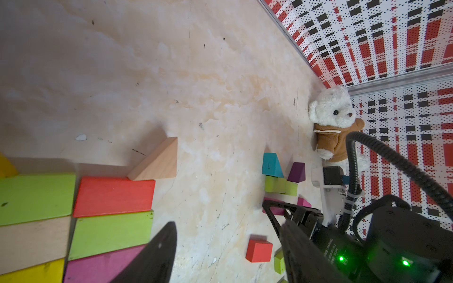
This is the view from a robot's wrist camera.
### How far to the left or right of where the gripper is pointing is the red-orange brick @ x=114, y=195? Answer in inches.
Left by 4 inches.

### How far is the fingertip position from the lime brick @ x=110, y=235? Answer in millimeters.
118 millimeters.

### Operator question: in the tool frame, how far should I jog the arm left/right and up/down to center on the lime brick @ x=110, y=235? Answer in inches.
Left by 4 inches / down by 2 inches.

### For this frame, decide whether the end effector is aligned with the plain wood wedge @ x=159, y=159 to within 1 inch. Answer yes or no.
No.

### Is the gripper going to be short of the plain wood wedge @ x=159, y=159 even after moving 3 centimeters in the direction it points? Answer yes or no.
Yes.

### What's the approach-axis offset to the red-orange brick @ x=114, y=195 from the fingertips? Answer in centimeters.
4 centimeters.

